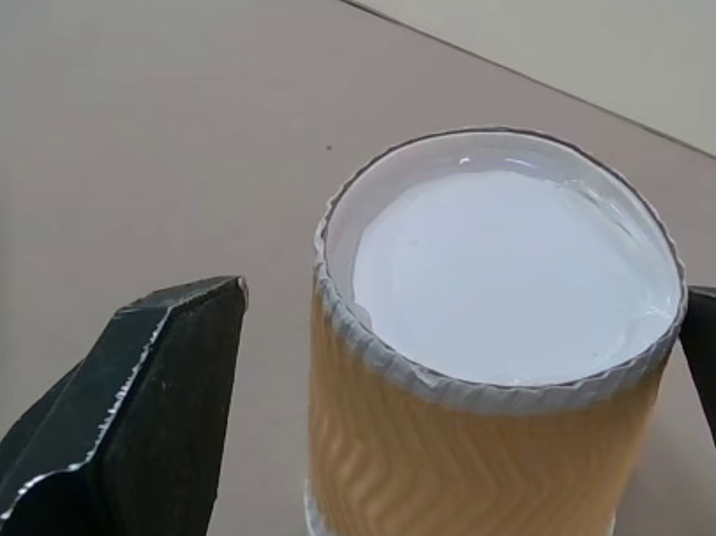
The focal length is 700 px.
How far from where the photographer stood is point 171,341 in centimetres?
7.4

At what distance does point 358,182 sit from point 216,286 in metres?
0.030

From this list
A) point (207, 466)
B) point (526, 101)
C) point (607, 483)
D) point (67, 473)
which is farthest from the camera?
point (526, 101)

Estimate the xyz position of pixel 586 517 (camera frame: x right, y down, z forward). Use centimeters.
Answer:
(3.7, 4.1, 11.1)

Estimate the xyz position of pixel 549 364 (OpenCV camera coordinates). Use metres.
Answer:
(0.026, 0.013, 0.093)

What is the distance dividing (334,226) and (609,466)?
58 millimetres

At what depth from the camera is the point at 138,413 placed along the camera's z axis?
65 mm

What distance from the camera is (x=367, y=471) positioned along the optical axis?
0.360 ft

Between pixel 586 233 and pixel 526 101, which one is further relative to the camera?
pixel 526 101

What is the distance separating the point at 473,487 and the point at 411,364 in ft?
0.079

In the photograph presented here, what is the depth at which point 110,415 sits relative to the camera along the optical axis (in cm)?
6.3

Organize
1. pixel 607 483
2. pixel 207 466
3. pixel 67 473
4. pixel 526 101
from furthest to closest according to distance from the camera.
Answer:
pixel 526 101 → pixel 607 483 → pixel 207 466 → pixel 67 473

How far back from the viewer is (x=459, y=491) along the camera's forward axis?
0.102 meters

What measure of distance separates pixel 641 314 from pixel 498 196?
3.3cm

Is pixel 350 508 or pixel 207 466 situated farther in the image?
pixel 350 508

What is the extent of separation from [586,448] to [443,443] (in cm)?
2.2

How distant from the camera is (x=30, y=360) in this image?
8.01 inches

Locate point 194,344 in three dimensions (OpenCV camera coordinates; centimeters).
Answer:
(-1.9, 0.9, 8.3)

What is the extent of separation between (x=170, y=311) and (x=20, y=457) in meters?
0.023

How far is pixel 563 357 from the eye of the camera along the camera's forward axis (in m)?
0.094

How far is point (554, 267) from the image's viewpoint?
108mm

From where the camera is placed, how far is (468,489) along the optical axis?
10.1 cm

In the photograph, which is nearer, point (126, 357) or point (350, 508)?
point (126, 357)
